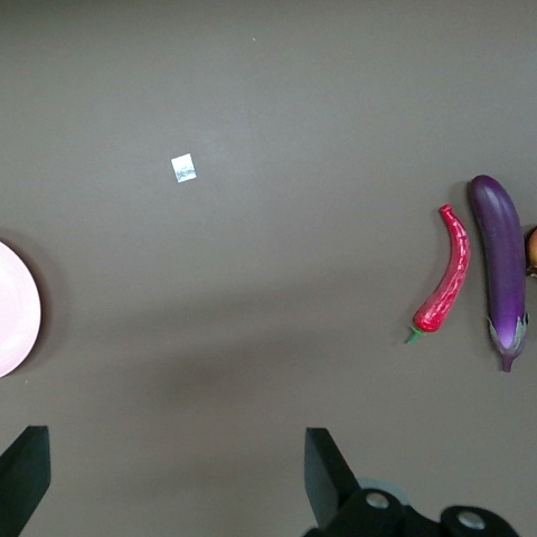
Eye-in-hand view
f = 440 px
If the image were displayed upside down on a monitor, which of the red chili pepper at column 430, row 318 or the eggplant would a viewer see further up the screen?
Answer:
The red chili pepper
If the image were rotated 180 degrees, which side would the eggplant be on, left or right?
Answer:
Left
